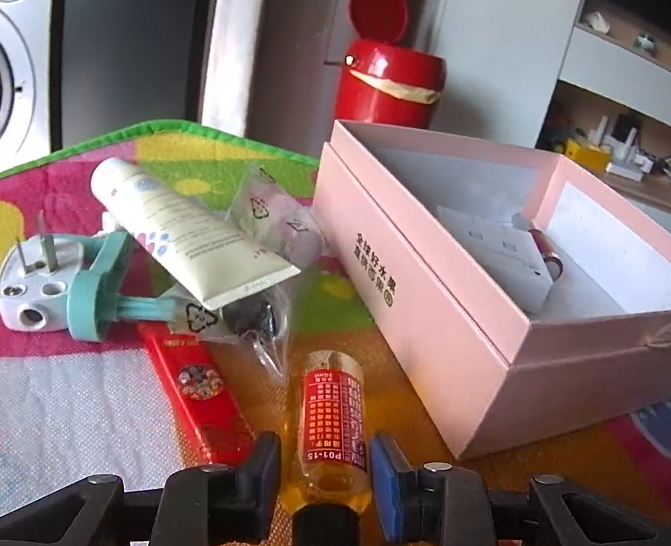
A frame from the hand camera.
the white tube range from camera (mm): 211
point (x=365, y=346) depth (from camera) (mm): 237
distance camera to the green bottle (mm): can't see any green bottle
the flat red packet z-depth (mm): 180
3D dist point (x=519, y=402) to point (x=292, y=159) (mm): 284
the teal-and-white plug adapter depth from viewpoint (mm): 196
range to the open pink box located at (x=457, y=307) (mm): 186
